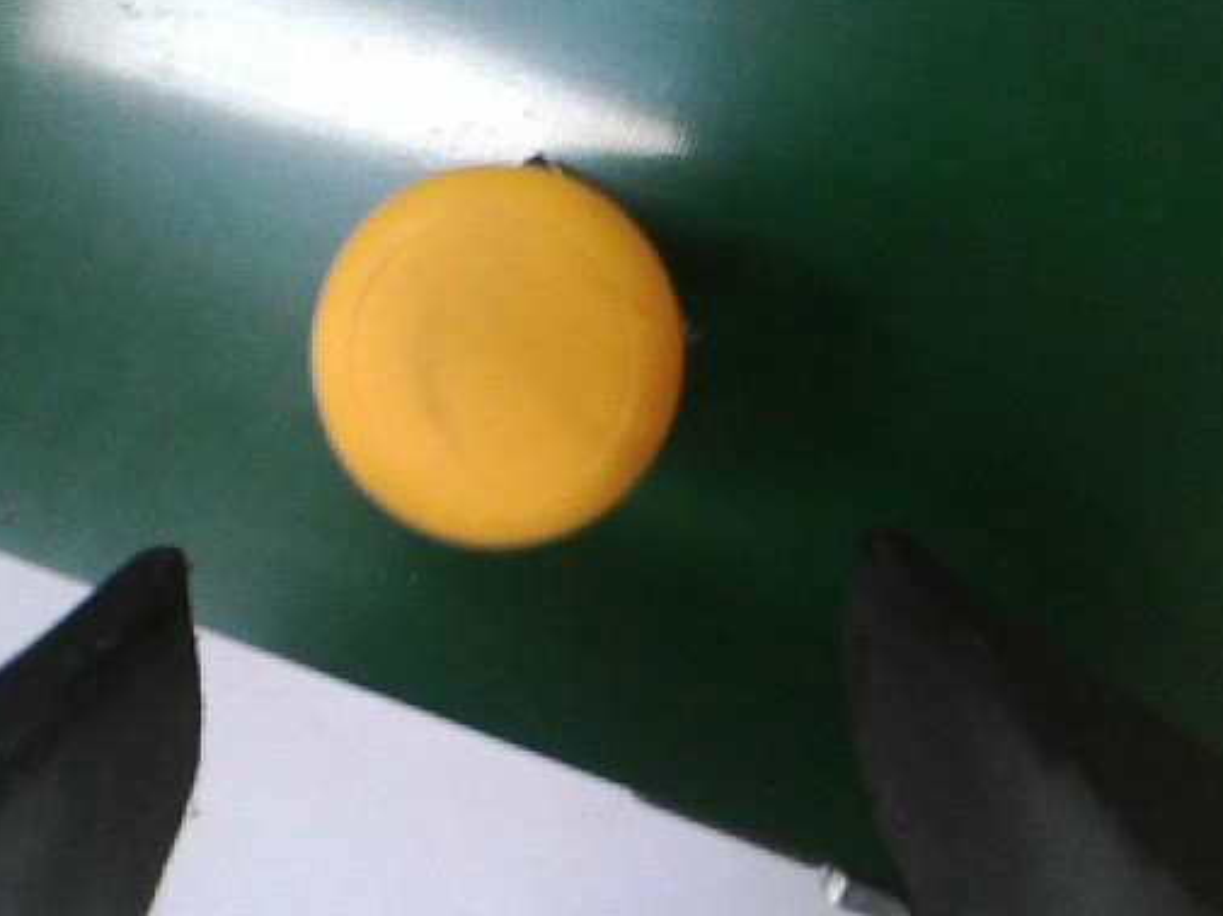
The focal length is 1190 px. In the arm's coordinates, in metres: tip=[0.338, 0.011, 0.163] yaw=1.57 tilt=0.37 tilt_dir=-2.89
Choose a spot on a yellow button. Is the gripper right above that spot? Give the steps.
Yellow button: at (500, 328)
Where the gripper would land: (588, 497)
Error right in the picture: about -0.007 m
Error up in the picture: about 0.029 m
Picture right, in the arm's axes = (cos(yaw), sin(yaw)) = (cos(1.57), sin(1.57)) = (0.001, 1.000)
Picture up, in the arm's axes = (-sin(yaw), cos(yaw)) = (-1.000, 0.001)
Move = error right * picture right + error up * picture up = -0.007 * (0.001, 1.000) + 0.029 * (-1.000, 0.001) = (-0.029, -0.007) m
Target = tip + move = (0.338, 0.011) + (-0.029, -0.007) = (0.309, 0.004) m
Distance to move = sqrt((-0.029)^2 + (-0.007)^2) = 0.030 m
Lined up (within 0.02 m)? 0.030 >= 0.02, so no
